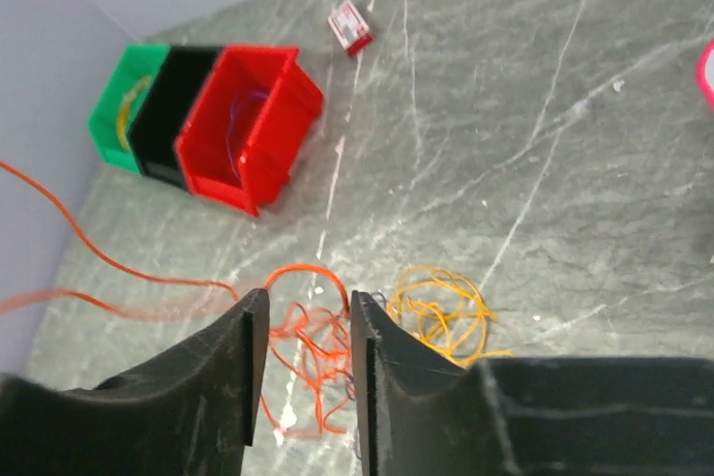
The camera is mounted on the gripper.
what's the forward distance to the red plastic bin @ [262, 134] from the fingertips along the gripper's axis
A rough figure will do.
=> Roughly 31 centimeters ahead of the tips.
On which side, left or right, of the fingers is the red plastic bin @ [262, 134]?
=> Hmm, left.
